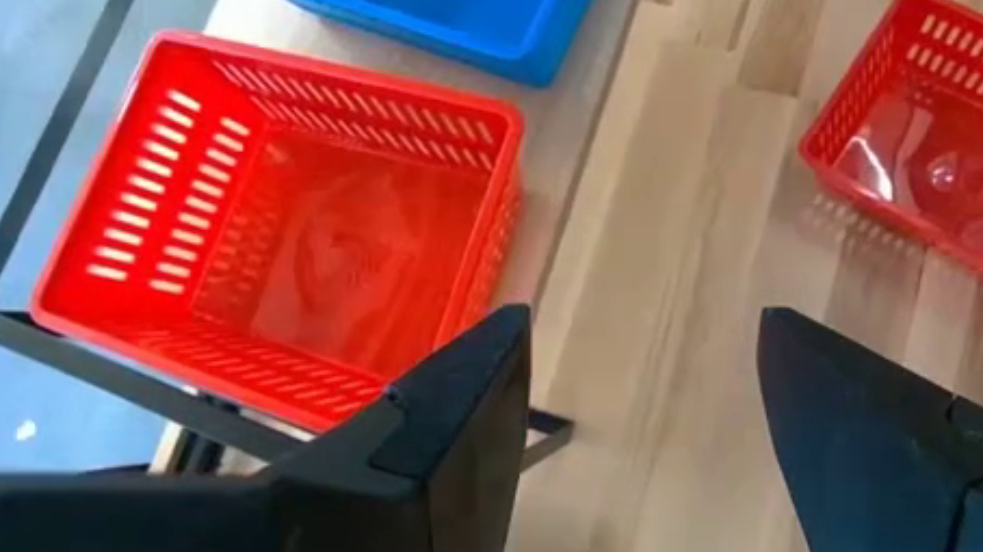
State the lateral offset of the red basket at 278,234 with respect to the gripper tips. 143 millimetres left
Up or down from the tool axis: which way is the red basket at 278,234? down
